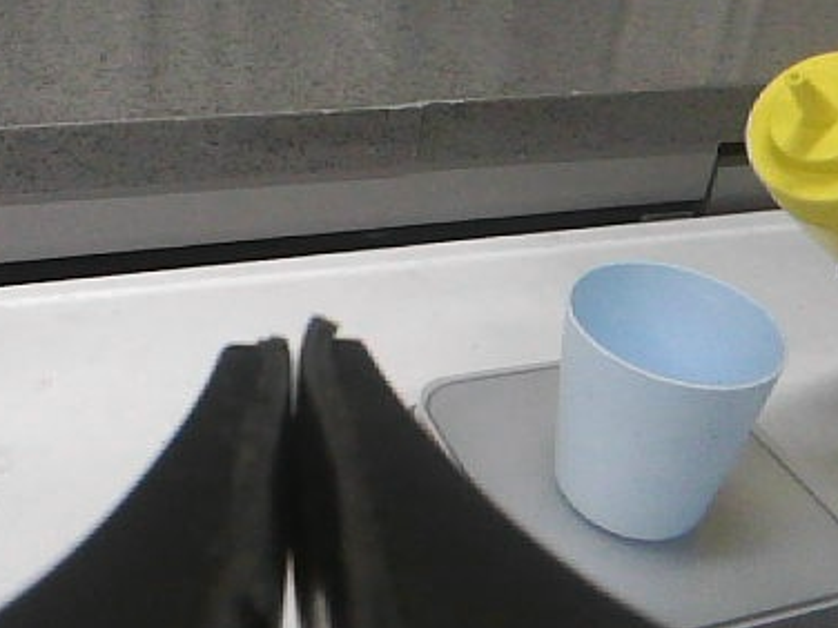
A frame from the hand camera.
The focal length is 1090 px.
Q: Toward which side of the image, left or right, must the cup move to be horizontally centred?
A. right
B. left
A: B
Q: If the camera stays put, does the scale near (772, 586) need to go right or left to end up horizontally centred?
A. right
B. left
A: B
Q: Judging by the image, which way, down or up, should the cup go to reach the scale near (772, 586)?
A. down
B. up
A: A
